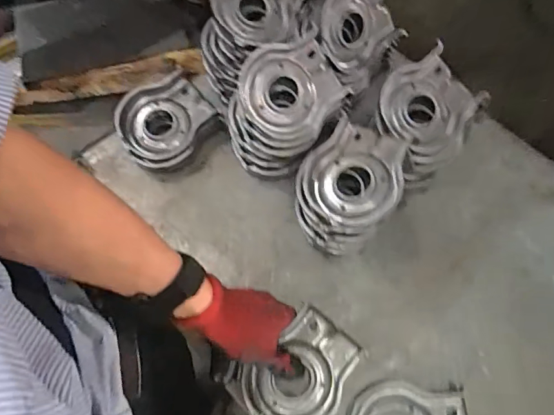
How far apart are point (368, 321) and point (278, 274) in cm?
11.9

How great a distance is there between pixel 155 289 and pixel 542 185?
1.650 ft

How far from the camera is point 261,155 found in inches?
20.65

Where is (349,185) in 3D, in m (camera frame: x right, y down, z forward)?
(0.086, -0.026, 0.490)

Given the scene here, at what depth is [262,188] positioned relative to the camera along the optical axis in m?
0.56

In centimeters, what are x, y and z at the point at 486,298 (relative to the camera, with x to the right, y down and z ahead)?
(25.0, 10.8, 48.0)

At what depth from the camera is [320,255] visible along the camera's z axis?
0.50 metres

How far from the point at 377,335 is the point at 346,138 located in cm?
22.8

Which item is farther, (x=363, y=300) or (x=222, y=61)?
(x=222, y=61)

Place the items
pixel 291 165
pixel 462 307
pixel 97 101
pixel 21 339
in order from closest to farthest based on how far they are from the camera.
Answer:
pixel 21 339
pixel 462 307
pixel 291 165
pixel 97 101

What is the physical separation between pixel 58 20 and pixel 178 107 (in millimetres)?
1079

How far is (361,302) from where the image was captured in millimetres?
479

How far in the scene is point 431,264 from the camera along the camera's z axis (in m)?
0.50

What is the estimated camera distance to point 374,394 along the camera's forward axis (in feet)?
1.36

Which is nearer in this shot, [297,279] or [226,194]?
[297,279]

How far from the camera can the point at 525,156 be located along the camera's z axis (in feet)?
1.81

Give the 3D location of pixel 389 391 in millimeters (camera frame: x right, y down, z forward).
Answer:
(117, 191, 419)

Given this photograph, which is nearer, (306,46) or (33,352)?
(33,352)

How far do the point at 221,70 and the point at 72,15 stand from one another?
42.64 inches

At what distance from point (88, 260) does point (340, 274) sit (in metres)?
0.29

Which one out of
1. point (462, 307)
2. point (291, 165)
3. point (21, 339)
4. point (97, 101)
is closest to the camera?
point (21, 339)

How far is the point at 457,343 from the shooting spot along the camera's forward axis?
45.7cm

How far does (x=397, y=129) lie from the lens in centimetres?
50.1
